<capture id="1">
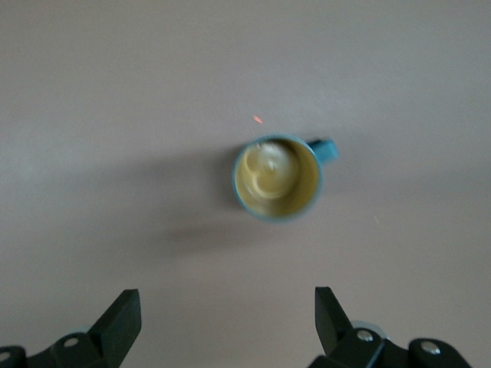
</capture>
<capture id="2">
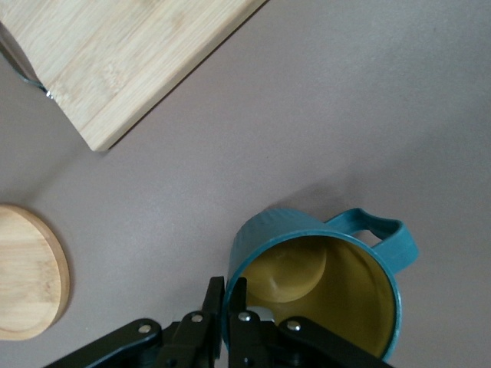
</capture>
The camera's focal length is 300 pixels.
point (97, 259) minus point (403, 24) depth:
2.8 inches
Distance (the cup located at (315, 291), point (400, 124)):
5.2 inches
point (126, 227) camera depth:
10.2 inches
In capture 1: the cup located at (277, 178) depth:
14.3 inches
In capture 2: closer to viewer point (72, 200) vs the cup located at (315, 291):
the cup located at (315, 291)
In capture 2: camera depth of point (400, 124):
8.2 inches
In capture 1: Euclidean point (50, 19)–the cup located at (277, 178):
12.8 inches
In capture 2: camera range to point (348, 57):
8.2 inches
